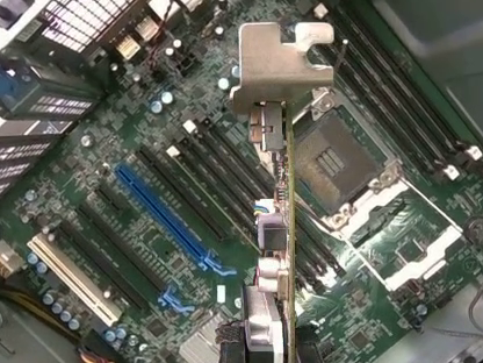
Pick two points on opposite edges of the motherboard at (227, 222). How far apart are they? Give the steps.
Real size ~ 30.7 cm
Edge pixels: (104, 339), (407, 52)
Size in pixels = sqrt((407 - 104)**2 + (339 - 52)**2) = 417 px
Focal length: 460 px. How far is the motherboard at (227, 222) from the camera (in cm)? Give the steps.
Distance from the camera = focal length * real size / size in pixels = 460 * 30.7 / 417 = 33.9 cm
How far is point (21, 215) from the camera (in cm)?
33.8
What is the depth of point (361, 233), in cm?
34.0
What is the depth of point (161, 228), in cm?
34.0
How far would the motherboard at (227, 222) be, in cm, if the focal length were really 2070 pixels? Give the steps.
Distance from the camera = focal length * real size / size in pixels = 2070 * 30.7 / 417 = 152.4 cm
